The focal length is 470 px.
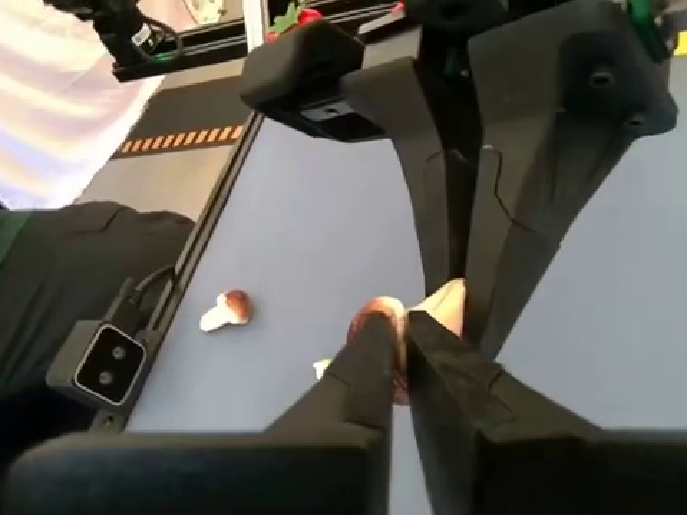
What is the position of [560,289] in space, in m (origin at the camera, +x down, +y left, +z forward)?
(0.019, -0.129, 0.276)

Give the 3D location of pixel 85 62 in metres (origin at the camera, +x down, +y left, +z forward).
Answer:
(-0.831, 1.099, 1.972)

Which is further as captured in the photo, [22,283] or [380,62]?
[22,283]

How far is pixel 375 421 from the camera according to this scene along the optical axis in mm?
64

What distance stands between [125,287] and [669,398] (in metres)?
0.337

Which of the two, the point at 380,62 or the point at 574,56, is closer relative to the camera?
the point at 574,56

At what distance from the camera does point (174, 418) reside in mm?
305

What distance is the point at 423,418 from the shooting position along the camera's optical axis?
0.085 metres

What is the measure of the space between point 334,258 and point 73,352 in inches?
7.08

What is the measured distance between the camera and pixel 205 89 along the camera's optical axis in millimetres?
2212

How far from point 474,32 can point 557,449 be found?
0.382 feet

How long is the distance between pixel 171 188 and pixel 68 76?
0.681 meters

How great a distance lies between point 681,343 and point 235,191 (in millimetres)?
350

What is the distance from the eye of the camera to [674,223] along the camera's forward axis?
0.279 m

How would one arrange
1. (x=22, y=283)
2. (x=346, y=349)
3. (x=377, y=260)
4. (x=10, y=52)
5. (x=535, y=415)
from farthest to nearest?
(x=10, y=52), (x=22, y=283), (x=377, y=260), (x=346, y=349), (x=535, y=415)

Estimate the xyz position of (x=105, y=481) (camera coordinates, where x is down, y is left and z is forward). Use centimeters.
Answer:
(1.8, 1.9, 3.8)

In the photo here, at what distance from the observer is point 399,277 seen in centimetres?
31.6

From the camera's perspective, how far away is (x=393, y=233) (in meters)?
0.342

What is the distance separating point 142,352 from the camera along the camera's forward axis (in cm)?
32.3

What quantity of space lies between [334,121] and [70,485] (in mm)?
165

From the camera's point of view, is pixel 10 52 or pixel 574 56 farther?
pixel 10 52

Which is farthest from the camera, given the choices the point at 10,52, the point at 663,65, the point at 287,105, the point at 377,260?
the point at 10,52

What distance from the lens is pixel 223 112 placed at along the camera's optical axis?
2.029 meters
